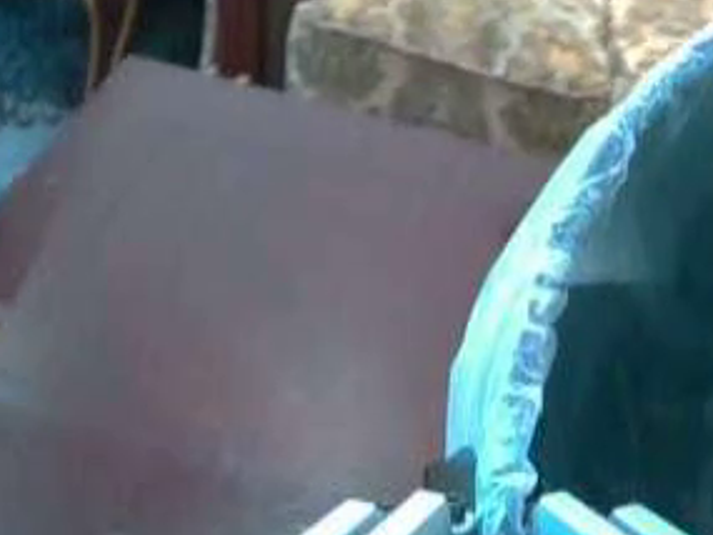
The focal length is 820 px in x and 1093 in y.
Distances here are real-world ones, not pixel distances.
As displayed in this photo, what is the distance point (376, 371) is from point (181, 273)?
18.4 centimetres

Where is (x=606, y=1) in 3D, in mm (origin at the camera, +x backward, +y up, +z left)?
(-1456, 375, -468)

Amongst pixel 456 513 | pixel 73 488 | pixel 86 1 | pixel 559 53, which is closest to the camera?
pixel 456 513

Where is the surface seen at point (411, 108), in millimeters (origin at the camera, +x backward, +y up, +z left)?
(-1297, 194, -91)

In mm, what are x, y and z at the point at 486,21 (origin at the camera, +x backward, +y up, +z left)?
(-1297, 304, -214)

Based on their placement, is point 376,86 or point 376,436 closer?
point 376,436

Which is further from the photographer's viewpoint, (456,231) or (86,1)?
(86,1)

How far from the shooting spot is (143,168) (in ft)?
2.70

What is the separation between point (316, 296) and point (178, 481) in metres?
0.19

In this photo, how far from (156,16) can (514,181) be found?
0.88 m

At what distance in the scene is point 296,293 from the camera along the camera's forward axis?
0.70 m

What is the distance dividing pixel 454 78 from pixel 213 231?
632 millimetres

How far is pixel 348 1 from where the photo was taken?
1322 millimetres

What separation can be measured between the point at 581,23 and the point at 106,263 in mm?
923

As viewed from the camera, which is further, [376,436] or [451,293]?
[451,293]

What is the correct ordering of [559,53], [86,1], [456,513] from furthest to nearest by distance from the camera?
1. [86,1]
2. [559,53]
3. [456,513]

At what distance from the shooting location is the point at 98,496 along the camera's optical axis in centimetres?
53.4

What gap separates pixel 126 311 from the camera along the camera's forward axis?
26.07 inches

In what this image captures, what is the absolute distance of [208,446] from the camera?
57.1 cm

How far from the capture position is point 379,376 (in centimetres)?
63.7

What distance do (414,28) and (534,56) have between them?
0.20m

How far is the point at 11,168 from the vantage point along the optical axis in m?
1.71

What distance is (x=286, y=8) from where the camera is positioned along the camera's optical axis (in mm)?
1363
